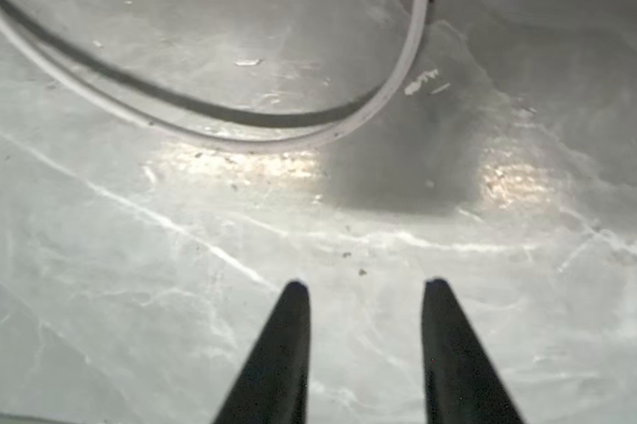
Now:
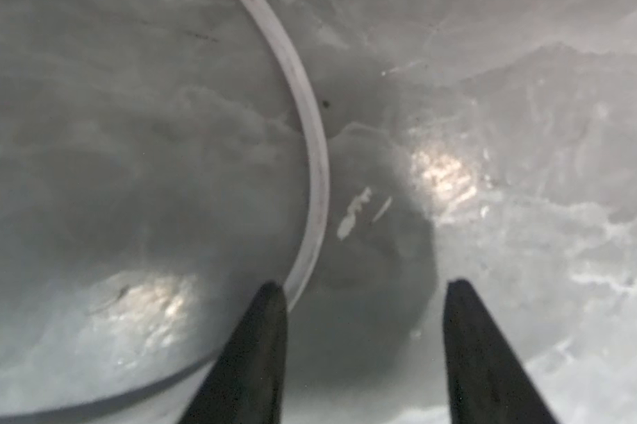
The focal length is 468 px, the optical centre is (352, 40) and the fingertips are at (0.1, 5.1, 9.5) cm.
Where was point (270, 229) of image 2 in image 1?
[363, 66]
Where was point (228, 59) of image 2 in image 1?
out of view
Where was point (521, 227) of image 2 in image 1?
[530, 148]
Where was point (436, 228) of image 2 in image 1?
[471, 119]
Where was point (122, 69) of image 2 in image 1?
out of view
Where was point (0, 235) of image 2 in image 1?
out of view
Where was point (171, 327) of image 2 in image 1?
[280, 95]
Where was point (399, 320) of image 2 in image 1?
[422, 168]
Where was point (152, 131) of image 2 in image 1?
out of view
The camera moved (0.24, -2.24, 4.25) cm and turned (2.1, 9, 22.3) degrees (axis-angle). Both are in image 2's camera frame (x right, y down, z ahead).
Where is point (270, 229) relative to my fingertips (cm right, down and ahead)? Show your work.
Match in image 1: (363, 66)
Lens distortion: small
Corrected for the turn = (363, 66) rotated by (-2.1, -9, -22.3) degrees = (303, 91)
Shift in y = 91 - 229 = -138 px
Pixels from centre = 91 - 40 = 51 px
Depth = (focal length · move down - pixels from centre · move ahead) / shift = (468 · (-2.24) - 51 · 4.25) / (-138) = (-1048.32 - 216.75) / (-138) = -1265.07 / (-138) = 9.2 cm
Right of the camera ≈ -1.6 cm
Down from the camera ≈ 3.5 cm
Offset = (right, down, depth) - fingertips = (-1.6, 3.5, 9.2) - (0.1, 5.1, 9.5) = (-1.7, -1.6, -0.3) cm
Between the fingers? maybe
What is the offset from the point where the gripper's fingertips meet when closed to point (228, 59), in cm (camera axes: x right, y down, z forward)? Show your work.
Match in image 1: out of view, so can't triangulate
Estimated depth ≈ 9.5 cm
Right of the camera = (x - centre x) · depth / focal length = (228 - 352) · 9.5 / 468 = -2.5 cm
Down from the camera = (y - centre y) · depth / focal length = (59 - 40) · 9.5 / 468 = 0.4 cm
Offset = (right, down, depth) - fingertips = (-2.5, 0.4, 9.5) - (0.1, 5.1, 9.5) = (-2.6, -4.7, 0.0) cm
Between the fingers? no
